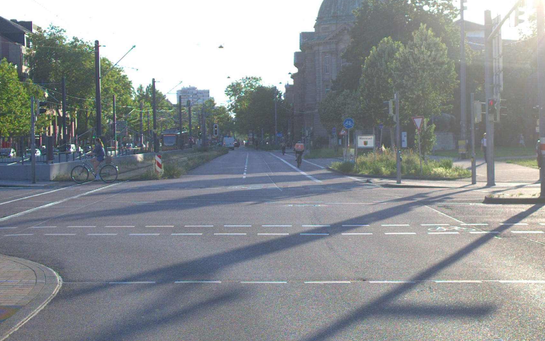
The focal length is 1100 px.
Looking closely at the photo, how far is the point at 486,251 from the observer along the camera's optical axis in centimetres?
1538

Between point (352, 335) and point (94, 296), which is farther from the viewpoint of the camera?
point (94, 296)

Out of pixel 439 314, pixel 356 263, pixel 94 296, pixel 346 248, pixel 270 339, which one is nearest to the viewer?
pixel 270 339

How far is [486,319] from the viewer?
9570mm

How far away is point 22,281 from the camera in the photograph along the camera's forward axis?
39.4 feet

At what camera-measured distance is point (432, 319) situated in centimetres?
956

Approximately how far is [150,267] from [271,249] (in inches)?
109

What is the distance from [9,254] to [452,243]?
6.49 m

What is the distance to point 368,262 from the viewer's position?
1398 centimetres

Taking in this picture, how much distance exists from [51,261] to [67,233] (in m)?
4.04

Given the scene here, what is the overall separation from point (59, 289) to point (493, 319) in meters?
4.49

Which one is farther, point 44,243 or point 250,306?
point 44,243

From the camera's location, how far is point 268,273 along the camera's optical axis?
12855 millimetres

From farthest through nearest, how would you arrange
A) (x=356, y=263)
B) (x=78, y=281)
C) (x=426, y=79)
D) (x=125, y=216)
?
(x=426, y=79) > (x=125, y=216) > (x=356, y=263) > (x=78, y=281)

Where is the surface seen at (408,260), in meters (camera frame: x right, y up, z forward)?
(1.78, -1.16, 14.35)

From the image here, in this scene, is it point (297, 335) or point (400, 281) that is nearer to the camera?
point (297, 335)

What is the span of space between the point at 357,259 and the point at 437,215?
824 centimetres

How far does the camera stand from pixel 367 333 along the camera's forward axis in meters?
8.92

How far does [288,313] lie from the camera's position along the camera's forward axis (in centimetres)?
1002

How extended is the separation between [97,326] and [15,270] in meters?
3.92

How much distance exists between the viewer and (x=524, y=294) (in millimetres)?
11195

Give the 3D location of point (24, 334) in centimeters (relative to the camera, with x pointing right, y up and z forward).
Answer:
(-198, -130, 881)

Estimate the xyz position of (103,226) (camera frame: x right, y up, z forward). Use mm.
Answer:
(-3082, -1009, 20104)
